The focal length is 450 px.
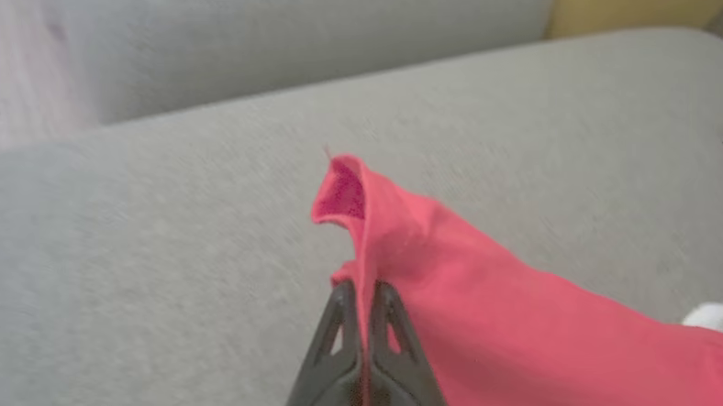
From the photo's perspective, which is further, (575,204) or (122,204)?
(575,204)

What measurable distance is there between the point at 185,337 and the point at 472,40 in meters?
0.503

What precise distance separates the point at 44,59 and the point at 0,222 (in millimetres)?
661

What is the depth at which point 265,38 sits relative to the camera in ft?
1.424

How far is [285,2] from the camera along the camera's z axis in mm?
431

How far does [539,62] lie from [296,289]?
315 millimetres

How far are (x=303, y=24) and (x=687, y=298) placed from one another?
0.388 metres

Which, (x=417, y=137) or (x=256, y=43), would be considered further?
(x=256, y=43)

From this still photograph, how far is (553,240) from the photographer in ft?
0.894

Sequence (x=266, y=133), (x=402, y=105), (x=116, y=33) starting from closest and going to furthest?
(x=266, y=133) → (x=402, y=105) → (x=116, y=33)

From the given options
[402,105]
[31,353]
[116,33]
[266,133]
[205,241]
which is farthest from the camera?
[116,33]

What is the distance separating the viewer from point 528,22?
0.620 m

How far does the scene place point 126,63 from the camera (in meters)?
0.417

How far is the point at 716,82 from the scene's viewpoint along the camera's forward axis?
18.95 inches

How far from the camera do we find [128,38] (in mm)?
405

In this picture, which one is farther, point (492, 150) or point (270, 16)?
point (270, 16)

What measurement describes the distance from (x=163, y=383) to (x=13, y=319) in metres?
0.071

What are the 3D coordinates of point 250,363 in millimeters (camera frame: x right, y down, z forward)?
(-49, 71, 192)

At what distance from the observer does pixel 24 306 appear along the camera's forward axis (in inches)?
7.38

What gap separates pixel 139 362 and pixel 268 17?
1.113 feet

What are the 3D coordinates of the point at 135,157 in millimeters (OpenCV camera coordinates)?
(-126, -25, 253)

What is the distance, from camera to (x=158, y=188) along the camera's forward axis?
0.791 feet

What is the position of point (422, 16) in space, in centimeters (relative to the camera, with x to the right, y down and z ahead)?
(6.7, -20.2, 51.2)
